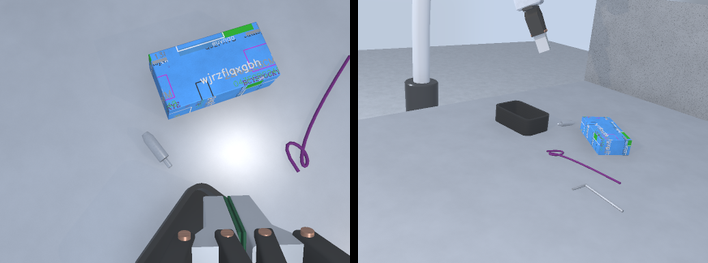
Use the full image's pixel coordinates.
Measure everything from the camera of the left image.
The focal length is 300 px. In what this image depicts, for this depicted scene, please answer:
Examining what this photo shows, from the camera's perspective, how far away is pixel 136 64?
35.0cm

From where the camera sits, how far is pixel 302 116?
1.133 ft

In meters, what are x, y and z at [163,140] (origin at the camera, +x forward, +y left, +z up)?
(0.331, 0.012, -0.010)

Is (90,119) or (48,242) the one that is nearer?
(48,242)

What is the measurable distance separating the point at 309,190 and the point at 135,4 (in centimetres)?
29.7

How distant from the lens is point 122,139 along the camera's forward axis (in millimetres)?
329

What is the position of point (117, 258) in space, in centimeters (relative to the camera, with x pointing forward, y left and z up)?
(30.1, 5.7, -12.7)

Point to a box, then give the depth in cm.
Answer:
[212,69], 31.6 cm

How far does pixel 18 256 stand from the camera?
0.30m

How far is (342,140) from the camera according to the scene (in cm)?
34.1

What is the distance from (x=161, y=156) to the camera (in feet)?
1.03

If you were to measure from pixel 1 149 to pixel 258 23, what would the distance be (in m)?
0.33

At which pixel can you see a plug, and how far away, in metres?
(156,149), 0.316 metres

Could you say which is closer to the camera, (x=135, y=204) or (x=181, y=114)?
(x=135, y=204)

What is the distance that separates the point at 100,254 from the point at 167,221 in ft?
0.28

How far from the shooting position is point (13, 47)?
0.35 m

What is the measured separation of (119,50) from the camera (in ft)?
1.16

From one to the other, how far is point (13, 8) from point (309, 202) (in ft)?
1.34
